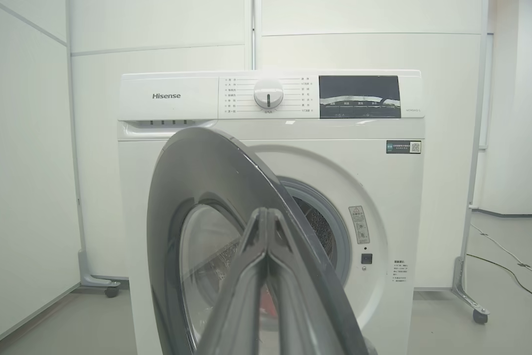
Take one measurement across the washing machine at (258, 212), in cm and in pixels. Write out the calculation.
True size: about 59.6 cm
Edges: (123, 212), (419, 212)
Size in the image = 419 - 123 = 296 px
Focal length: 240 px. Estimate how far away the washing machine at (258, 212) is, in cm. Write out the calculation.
Depth = focal length * true size / size in the image = 240 * 59.6 / 296 = 48.3 cm
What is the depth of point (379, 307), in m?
0.488
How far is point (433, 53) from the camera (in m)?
0.939
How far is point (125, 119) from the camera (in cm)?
47.9
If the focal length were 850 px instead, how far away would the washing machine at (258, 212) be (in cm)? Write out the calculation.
Depth = focal length * true size / size in the image = 850 * 59.6 / 296 = 171.1 cm
